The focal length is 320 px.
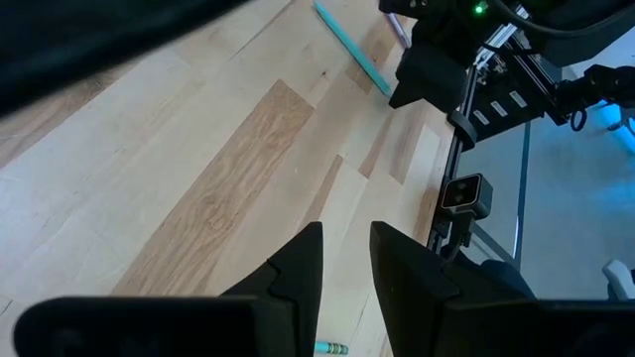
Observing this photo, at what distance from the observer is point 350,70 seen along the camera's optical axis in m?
0.376

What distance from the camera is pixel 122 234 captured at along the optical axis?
205mm

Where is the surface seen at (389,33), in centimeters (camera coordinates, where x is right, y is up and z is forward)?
(9.7, 20.8, 44.6)

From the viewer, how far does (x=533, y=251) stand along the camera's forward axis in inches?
86.49

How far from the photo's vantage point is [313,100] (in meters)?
0.330

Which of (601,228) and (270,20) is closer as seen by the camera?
(270,20)

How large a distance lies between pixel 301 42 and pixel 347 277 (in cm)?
24.8

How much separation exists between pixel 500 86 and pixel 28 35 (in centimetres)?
75.3

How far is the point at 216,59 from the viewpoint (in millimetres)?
284

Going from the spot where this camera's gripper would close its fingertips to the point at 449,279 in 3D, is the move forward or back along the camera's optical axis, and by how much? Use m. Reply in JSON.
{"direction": "back", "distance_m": 0.043}

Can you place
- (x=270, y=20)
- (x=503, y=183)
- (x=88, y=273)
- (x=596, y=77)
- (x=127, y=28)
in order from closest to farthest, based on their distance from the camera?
1. (x=88, y=273)
2. (x=127, y=28)
3. (x=270, y=20)
4. (x=596, y=77)
5. (x=503, y=183)

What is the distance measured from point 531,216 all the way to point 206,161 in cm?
265.5

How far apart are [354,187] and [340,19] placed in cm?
22.1

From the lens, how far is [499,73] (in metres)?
0.664

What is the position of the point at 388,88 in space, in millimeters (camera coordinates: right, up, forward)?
(86, 117, 404)

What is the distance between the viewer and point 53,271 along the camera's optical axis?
0.182 m

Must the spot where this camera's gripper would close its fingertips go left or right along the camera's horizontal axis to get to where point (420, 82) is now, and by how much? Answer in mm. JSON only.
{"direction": "right", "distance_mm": 75}

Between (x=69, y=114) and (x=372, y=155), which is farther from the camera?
(x=372, y=155)

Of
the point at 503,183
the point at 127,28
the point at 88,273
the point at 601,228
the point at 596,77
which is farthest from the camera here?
the point at 601,228

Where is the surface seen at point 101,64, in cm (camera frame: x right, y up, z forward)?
(-15.8, 8.4, 23.0)

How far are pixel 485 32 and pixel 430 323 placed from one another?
0.986ft

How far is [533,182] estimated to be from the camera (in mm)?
2514

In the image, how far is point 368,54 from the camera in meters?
0.406

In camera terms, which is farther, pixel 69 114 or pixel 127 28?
pixel 127 28

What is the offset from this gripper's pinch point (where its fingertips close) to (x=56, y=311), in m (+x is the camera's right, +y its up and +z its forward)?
(-0.038, 0.005, -0.075)

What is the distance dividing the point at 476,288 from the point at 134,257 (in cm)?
20.9

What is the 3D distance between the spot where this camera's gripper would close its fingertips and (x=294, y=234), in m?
0.167
